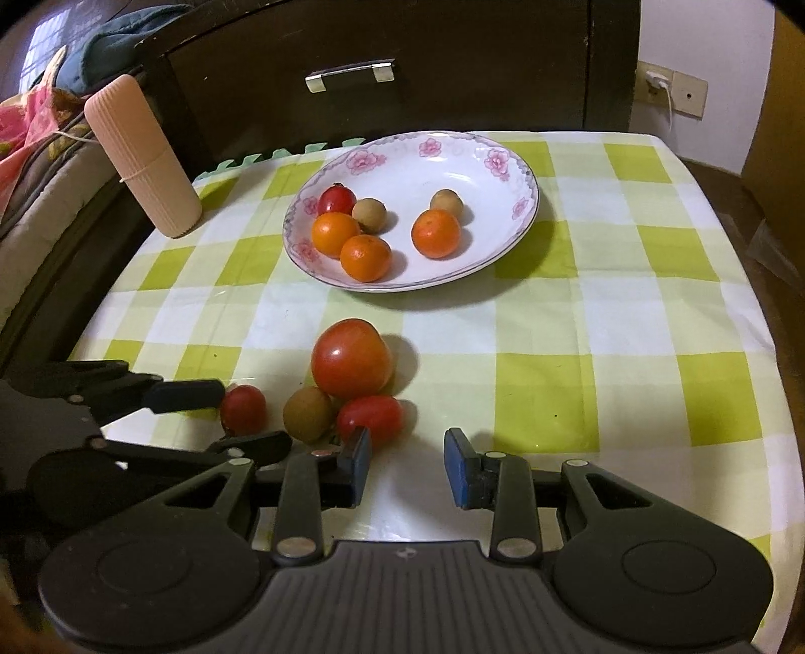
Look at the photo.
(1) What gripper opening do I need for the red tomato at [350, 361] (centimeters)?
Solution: 4.2 cm
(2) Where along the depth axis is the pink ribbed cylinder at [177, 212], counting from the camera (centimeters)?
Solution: 31.9 cm
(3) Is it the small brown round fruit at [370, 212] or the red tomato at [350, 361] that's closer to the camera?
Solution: the red tomato
